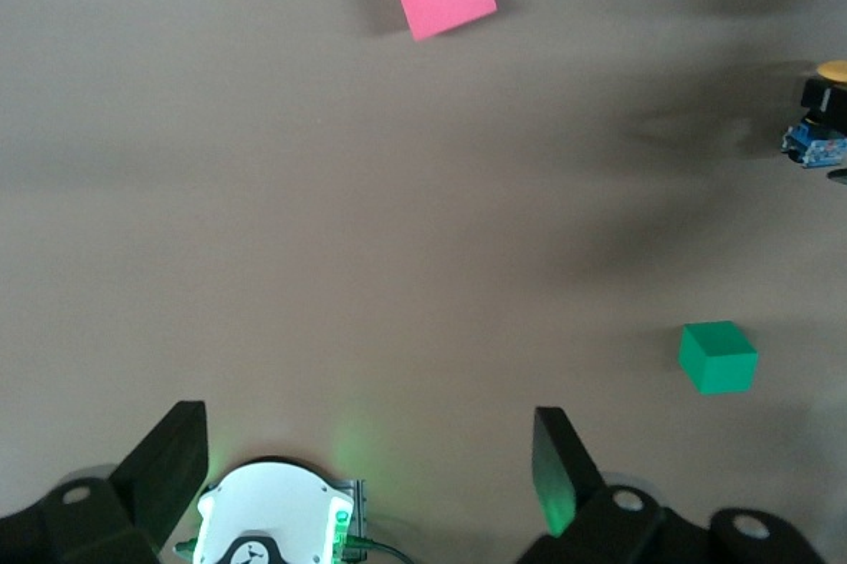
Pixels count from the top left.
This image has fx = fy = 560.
Q: Determine if the end effector, advanced 60 cm along its pointing direction, would still be short of the button at (839, 73).
(A) No (B) Yes
A: (A) No
Q: Before grasping, in my camera's picture, do I need to go up or down to point straight at the button at (839, 73)?
(A) down (B) up
A: (B) up
Q: To get my fingers lined up with the button at (839, 73), which way and how far do I move sideways?
(A) right: 32.4 cm (B) left: 32.4 cm
A: (A) right: 32.4 cm
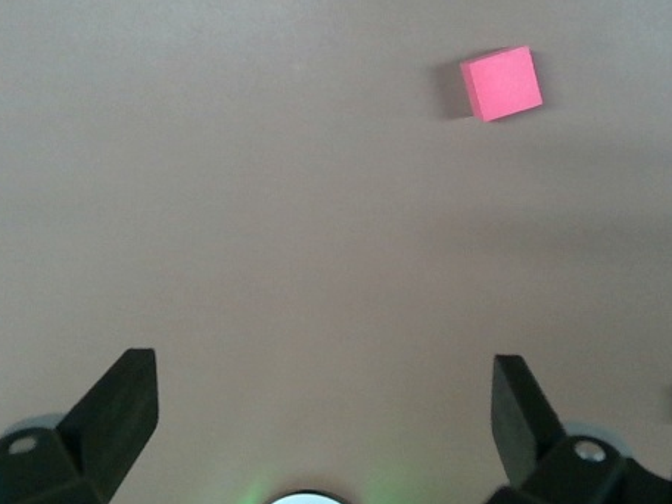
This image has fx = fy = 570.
Q: Determine if the end effector, advanced 31 cm along its pointing direction, would still be short of the red cube.
(A) No (B) Yes
A: (B) Yes
Q: Before grasping, in my camera's picture, do I need to go up or down to point straight at the red cube?
(A) down (B) up
A: (B) up
Q: To get my fingers lined up with the red cube, which way and how far do I move sideways?
(A) right: 14.5 cm (B) left: 14.5 cm
A: (A) right: 14.5 cm
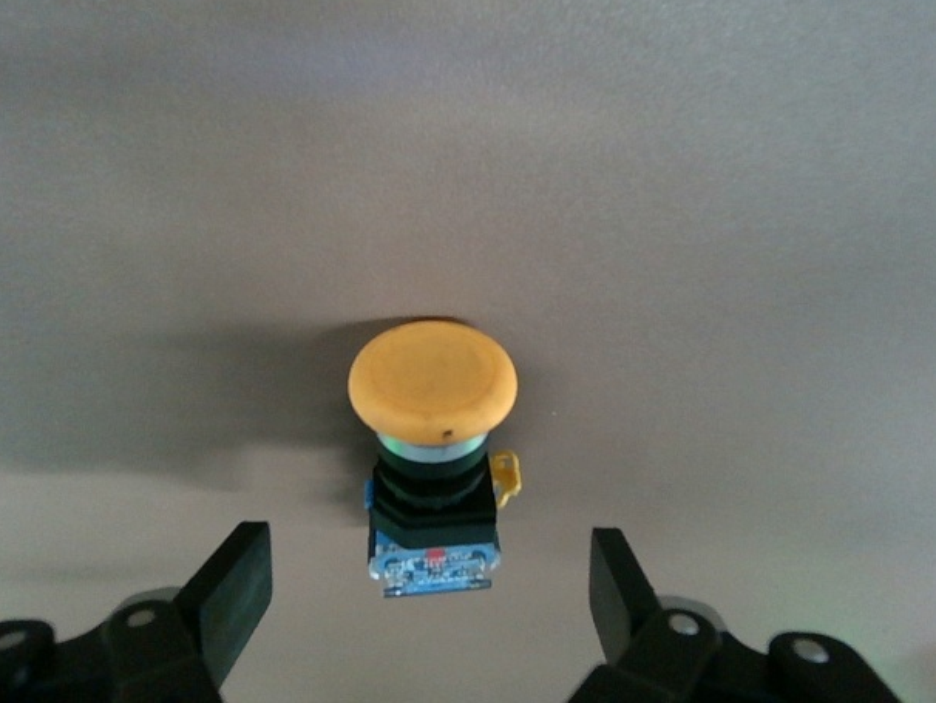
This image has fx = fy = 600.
Q: Before grasping, in my camera's picture, do I need to go up or down to point straight at the button?
(A) down (B) up
A: (B) up
Q: To get my fingers lined up with the button, which way and how far do I move sideways? [cm]
A: right: 0.3 cm
